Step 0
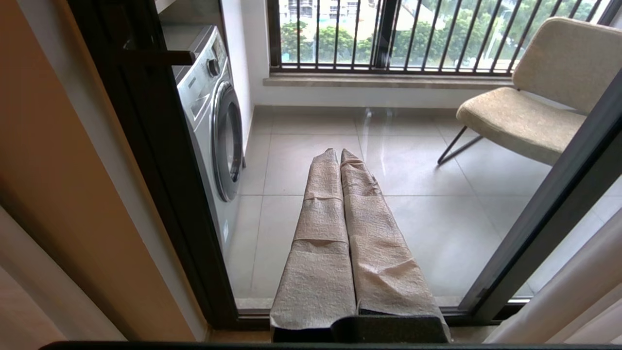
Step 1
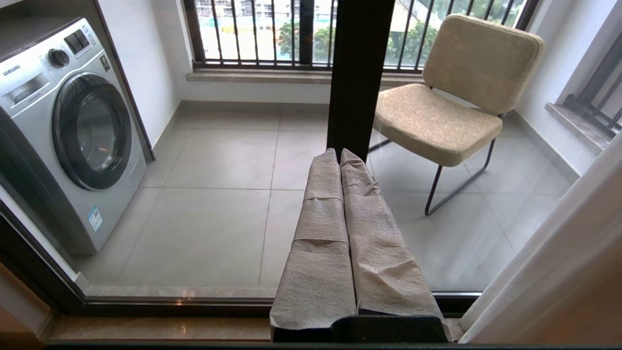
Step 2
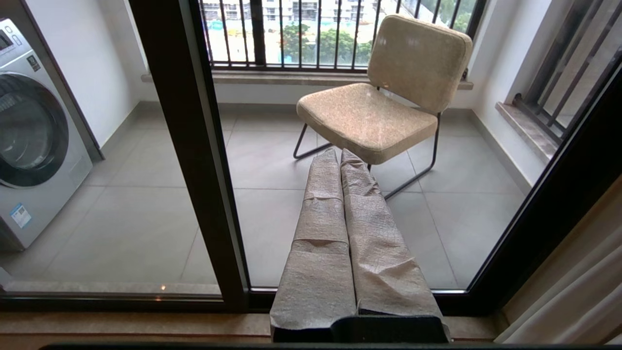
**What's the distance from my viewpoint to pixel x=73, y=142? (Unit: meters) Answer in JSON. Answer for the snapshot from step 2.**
{"result_m": 1.605}

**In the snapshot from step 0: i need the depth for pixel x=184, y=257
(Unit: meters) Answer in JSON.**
{"result_m": 0.875}

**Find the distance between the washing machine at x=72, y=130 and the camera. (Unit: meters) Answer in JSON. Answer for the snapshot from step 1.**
{"result_m": 1.146}

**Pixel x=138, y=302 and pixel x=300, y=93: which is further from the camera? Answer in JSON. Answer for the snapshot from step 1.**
{"result": "pixel x=300, y=93"}

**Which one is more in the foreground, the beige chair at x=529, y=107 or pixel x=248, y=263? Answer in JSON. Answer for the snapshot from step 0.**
{"result": "pixel x=248, y=263"}

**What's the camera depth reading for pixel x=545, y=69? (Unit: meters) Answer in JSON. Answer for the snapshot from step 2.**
{"result_m": 1.669}

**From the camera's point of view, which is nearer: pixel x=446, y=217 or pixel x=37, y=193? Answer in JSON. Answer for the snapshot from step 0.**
{"result": "pixel x=37, y=193"}

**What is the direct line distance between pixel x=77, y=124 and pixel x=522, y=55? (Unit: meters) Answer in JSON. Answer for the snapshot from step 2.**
{"result_m": 2.434}

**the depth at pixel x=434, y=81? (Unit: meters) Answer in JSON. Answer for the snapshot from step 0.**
{"result_m": 2.139}

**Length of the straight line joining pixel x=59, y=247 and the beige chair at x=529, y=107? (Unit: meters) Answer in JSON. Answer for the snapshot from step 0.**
{"result_m": 2.137}

